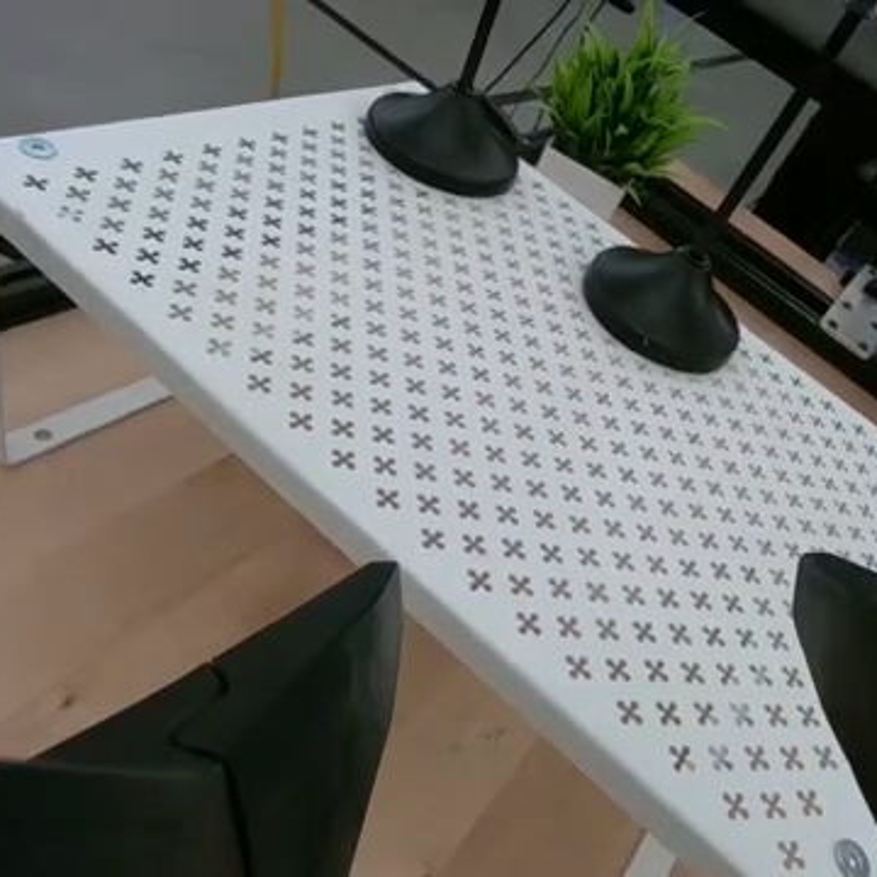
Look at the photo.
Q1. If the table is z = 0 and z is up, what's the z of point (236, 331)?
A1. 5.4 inches

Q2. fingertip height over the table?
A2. 8.4 inches

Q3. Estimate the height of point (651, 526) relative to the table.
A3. 5.4 inches

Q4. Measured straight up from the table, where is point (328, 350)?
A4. 5.4 inches

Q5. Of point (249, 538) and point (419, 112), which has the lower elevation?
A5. Point (249, 538)

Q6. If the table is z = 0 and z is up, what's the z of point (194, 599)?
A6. 0.0 inches

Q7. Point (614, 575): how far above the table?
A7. 5.4 inches

